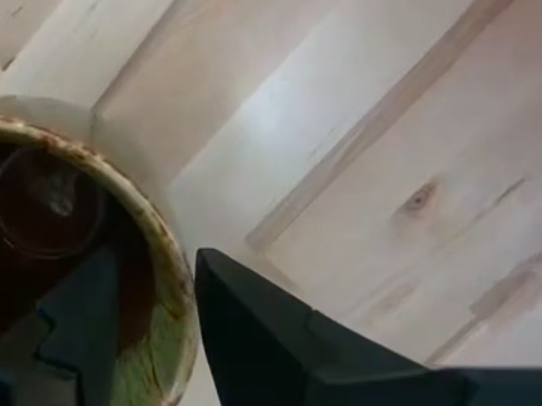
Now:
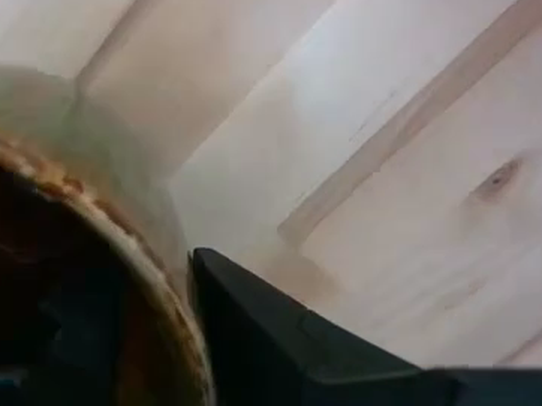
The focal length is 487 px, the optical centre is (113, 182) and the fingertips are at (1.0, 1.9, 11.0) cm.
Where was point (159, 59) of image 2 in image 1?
[154, 97]
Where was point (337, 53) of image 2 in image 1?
[291, 94]
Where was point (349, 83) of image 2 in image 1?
[300, 118]
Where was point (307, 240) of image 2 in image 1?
[271, 248]
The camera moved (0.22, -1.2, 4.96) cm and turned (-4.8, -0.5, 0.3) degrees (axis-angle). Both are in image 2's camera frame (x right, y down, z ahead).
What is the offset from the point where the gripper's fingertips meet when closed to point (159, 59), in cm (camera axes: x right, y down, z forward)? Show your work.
Match in image 1: (154, 97)
Lens distortion: small
With the camera's turn undone = (154, 97) rotated by (4.8, 0.5, -0.3) degrees = (159, 54)
Disparity in y = 54 - 59 = -5 px, too small to triangulate
Depth ≈ 19.4 cm
Right of the camera = (x - centre x) · depth / focal length = (159 - 113) · 19.4 / 487 = 1.8 cm
Down from the camera = (y - centre y) · depth / focal length = (59 - 182) · 19.4 / 487 = -4.9 cm
Offset = (right, down, depth) - fingertips = (1.8, -4.9, 19.4) - (1.0, 1.9, 11.0) = (0.8, -6.8, 8.4) cm
Between the fingers? no
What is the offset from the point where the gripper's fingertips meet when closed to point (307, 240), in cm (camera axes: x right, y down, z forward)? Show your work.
Match in image 1: (271, 248)
Lens distortion: small
With the camera's turn undone = (271, 248) rotated by (4.8, 0.5, -0.3) degrees = (275, 206)
Disparity in y = 206 - 240 = -34 px
Pixels from centre = 206 - 182 = 24 px
Depth = (focal length · move down - pixels from centre · move ahead) / disparity = (487 · (-1.2) - 24 · 4.96) / (-34) = (-584.4 - 119.04) / (-34) = -703.44 / (-34) = 20.7 cm
Right of the camera = (x - centre x) · depth / focal length = (307 - 113) · 20.7 / 487 = 8.2 cm
Down from the camera = (y - centre y) · depth / focal length = (240 - 182) · 20.7 / 487 = 2.5 cm
Offset = (right, down, depth) - fingertips = (8.2, 2.5, 20.7) - (1.0, 1.9, 11.0) = (7.2, 0.6, 9.7) cm
Between the fingers? no
